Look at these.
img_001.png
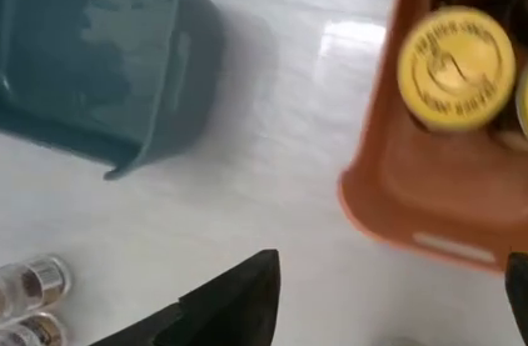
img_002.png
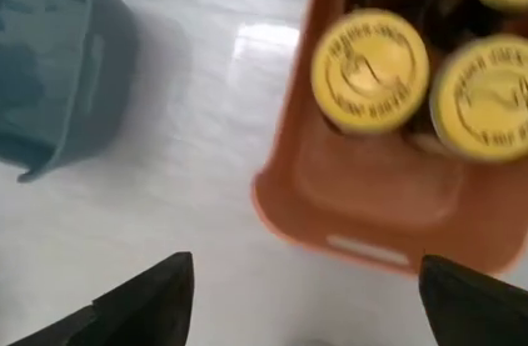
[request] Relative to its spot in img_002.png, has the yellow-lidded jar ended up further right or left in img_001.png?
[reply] Right.
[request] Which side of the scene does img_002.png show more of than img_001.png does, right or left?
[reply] Right.
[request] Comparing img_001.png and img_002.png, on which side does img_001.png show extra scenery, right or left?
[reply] Left.
